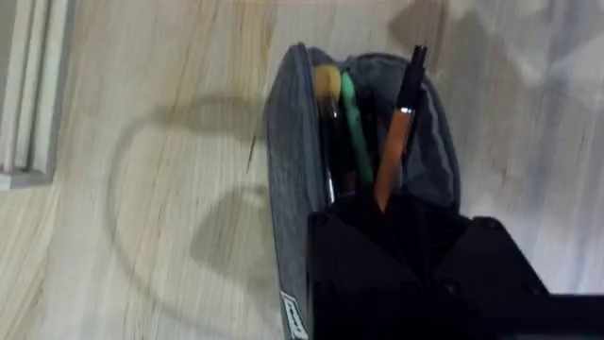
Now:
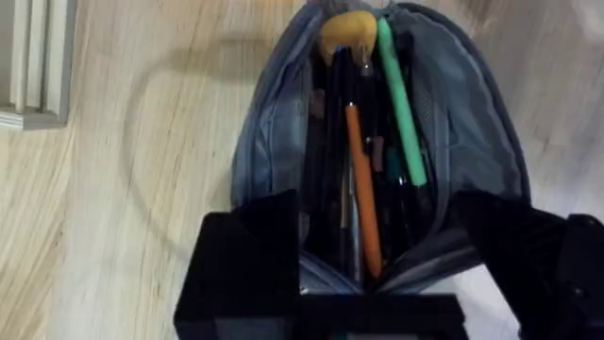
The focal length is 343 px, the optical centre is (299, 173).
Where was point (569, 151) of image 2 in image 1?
[525, 182]
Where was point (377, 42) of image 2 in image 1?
[342, 94]
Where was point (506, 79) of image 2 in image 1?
[460, 121]
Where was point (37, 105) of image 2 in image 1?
[24, 165]
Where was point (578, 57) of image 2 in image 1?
[520, 99]
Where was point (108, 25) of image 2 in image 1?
[95, 88]
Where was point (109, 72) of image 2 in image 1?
[95, 131]
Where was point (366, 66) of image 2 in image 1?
[334, 115]
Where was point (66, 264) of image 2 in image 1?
[45, 325]
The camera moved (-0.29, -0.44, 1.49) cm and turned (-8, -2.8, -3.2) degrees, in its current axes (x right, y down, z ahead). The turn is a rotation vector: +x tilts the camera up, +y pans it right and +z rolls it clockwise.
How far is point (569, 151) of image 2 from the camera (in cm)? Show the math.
Match in image 1: (525, 182)
Lens distortion: small
Without the rotation = (525, 182) rotated by (8, 2.8, 3.2) degrees = (551, 147)
Disparity in x = 551 - 569 = -18 px
Pixels from centre = 551 - 299 = 252 px
Depth = (focal length * move right - pixels from centre * move ahead) / disparity = (343 * (-0.29) - 252 * 1.49) / (-18) = (-99.47 - 375.48) / (-18) = -474.95 / (-18) = 26.4 cm
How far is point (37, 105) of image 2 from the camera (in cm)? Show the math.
Match in image 1: (24, 165)
Lens distortion: small
Without the rotation = (24, 165) rotated by (8, 2.8, 3.2) degrees = (49, 103)
Disparity in x = 49 - 37 = 12 px
Pixels from centre = 49 - 299 = -250 px
Depth = (focal length * move right - pixels from centre * move ahead) / disparity = (343 * (-0.29) - (-250) * 1.49) / 12 = (-99.47 - (-372.5)) / 12 = 273.03 / 12 = 22.8 cm
